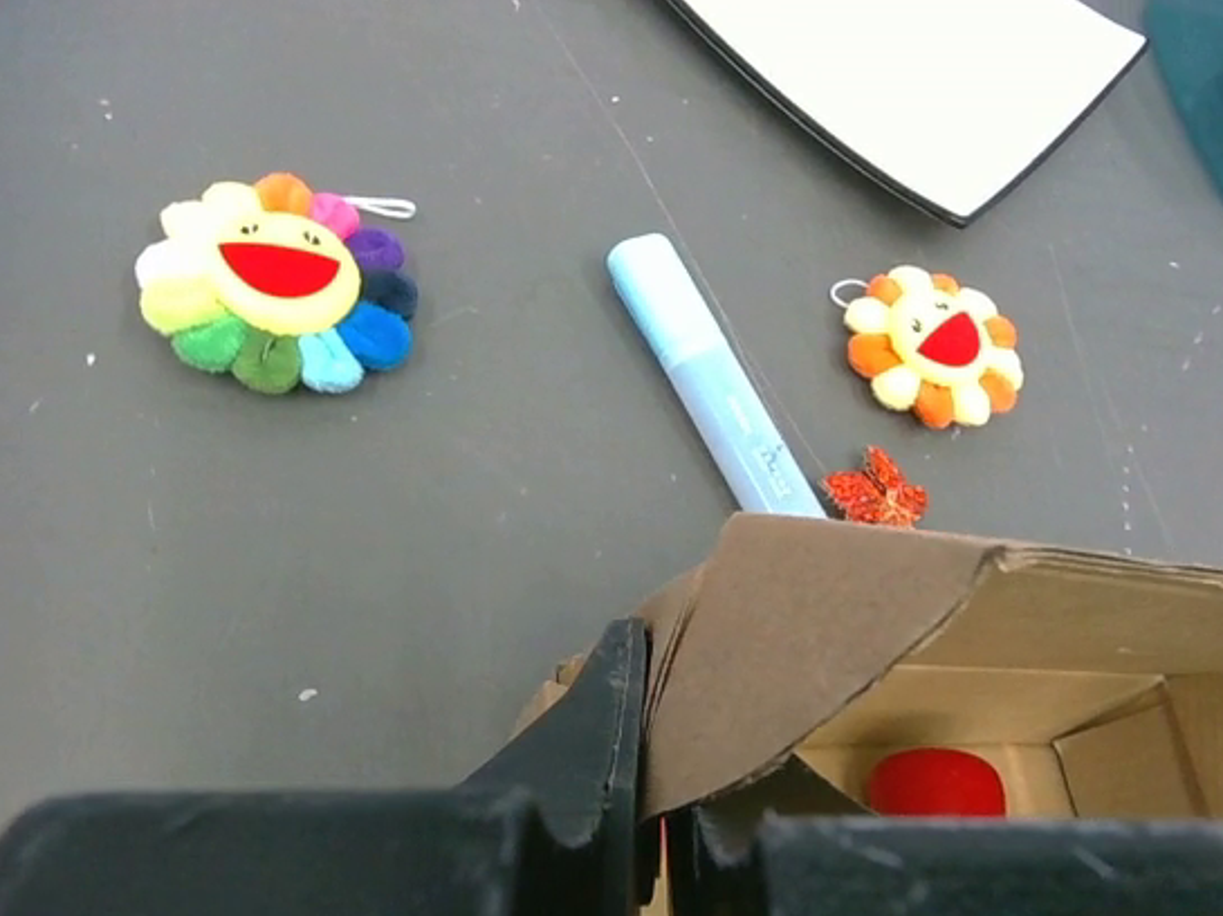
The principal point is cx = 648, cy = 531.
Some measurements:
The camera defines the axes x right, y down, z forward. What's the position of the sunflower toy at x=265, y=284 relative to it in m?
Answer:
[-0.101, -0.065, 0.231]
